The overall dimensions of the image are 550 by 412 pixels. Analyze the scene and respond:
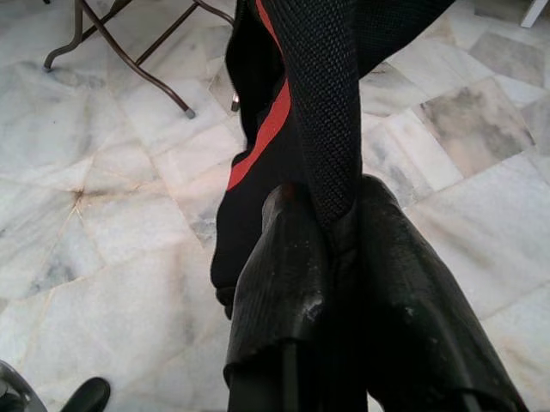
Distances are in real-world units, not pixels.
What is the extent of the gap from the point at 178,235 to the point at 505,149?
0.948 metres

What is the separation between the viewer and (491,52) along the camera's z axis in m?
1.260

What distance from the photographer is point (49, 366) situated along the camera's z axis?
0.702m

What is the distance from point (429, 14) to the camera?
0.089m

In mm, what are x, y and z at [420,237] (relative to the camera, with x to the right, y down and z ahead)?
(26, 7, 63)

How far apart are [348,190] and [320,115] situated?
0.016 meters

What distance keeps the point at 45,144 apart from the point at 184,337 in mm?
731

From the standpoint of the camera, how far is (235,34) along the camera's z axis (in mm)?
157

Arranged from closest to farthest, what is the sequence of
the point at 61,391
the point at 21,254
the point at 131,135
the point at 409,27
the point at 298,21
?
the point at 298,21 < the point at 409,27 < the point at 61,391 < the point at 21,254 < the point at 131,135

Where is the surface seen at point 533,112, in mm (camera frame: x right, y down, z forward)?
(806, -281, 1086)

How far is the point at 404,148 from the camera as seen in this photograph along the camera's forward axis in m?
1.006

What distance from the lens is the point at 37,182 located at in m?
0.950

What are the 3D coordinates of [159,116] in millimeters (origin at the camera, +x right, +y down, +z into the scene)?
(-367, -268, 1085)

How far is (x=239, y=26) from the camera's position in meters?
0.153

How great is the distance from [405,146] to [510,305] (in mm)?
483

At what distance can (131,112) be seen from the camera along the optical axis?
1.093 m

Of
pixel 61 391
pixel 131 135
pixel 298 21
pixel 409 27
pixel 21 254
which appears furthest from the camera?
pixel 131 135

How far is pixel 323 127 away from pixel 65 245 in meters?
0.953

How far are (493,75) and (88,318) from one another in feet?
4.647

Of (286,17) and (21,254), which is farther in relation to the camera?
(21,254)

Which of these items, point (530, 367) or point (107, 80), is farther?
point (107, 80)

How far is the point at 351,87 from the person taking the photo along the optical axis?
0.212ft

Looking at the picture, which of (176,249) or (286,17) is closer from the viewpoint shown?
(286,17)
